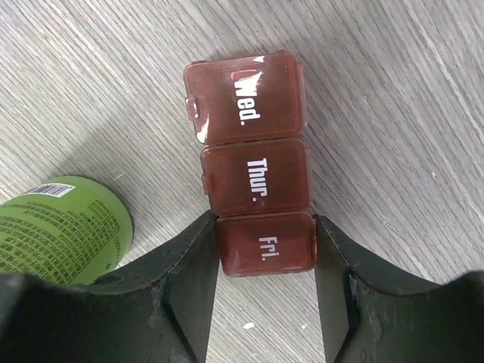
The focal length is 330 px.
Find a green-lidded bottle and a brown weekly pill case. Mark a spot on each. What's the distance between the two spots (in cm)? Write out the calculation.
Green-lidded bottle: pixel (54, 234), depth: about 11.1 cm
Brown weekly pill case: pixel (246, 98), depth: about 11.0 cm
Offset in the image plane: about 8.1 cm
Depth offset = 11.1 - 11.0 = 0.1 cm
Distance = sqrt(offset in the image plane^2 + depth offset^2) = sqrt(8.1^2 + 0.1^2) = 8.1 cm
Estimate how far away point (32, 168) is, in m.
0.15
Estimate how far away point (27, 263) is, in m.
0.10
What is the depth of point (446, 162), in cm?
14.0
